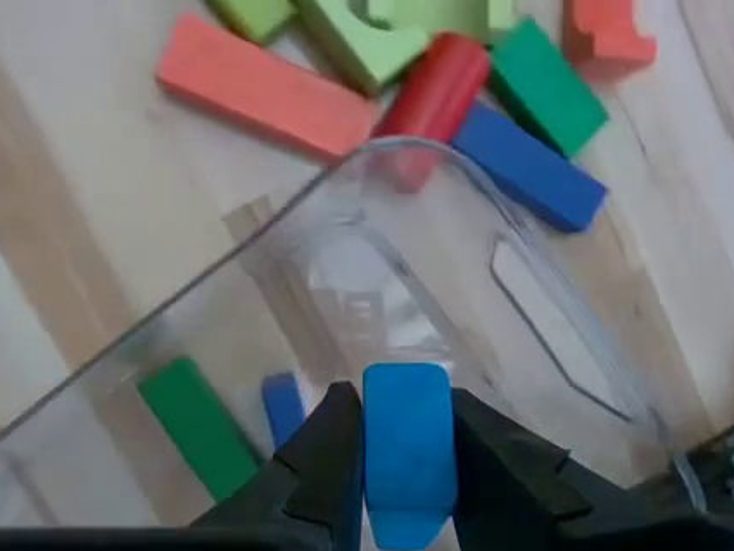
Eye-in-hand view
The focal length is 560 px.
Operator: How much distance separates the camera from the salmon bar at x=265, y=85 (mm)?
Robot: Approx. 230 millimeters
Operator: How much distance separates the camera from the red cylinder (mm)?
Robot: Approx. 228 millimeters
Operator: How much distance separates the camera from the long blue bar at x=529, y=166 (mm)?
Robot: Approx. 248 millimeters
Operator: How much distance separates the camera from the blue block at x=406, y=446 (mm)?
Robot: Approx. 92 millimeters
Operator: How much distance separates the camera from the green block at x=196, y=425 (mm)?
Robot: Approx. 236 millimeters
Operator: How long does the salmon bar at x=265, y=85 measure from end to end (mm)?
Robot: Approx. 88 millimeters
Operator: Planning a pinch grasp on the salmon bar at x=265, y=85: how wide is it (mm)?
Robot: Approx. 32 millimeters
